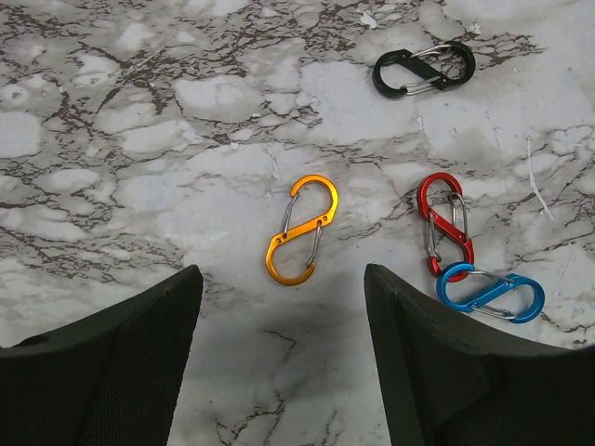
Operator: Give me the direct distance from pixel column 323, row 31 to the orange S-clip at pixel column 301, row 229. Measure in centimeters.
Robot: 9.8 cm
Operator: In this picture, how far from the camera is the orange S-clip at pixel column 301, row 229 (centimeters)?
Robot: 16.3 cm
Operator: What's the camera depth reading for pixel column 480, row 108 (centimeters)?
Robot: 18.0 cm
